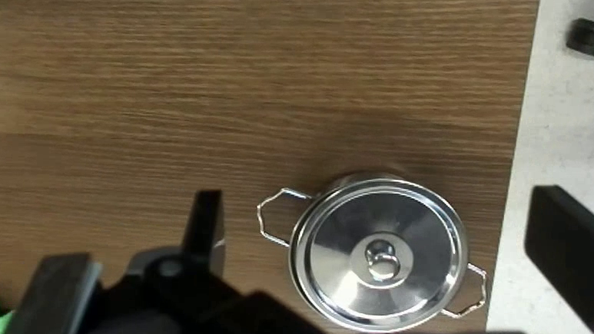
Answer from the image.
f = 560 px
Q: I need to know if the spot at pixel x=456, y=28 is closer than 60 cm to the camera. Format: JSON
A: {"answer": true}
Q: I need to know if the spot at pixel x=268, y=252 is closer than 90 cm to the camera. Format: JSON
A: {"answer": true}
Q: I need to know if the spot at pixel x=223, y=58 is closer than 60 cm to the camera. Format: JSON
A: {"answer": true}
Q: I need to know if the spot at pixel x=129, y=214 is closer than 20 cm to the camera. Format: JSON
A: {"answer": false}
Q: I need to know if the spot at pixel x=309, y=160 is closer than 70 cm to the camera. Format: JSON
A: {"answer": true}
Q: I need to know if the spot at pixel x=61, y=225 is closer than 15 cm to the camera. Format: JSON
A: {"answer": false}
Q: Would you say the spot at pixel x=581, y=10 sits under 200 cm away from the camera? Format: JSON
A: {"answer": true}
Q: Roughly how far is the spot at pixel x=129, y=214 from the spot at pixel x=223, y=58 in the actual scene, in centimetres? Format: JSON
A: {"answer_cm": 12.3}
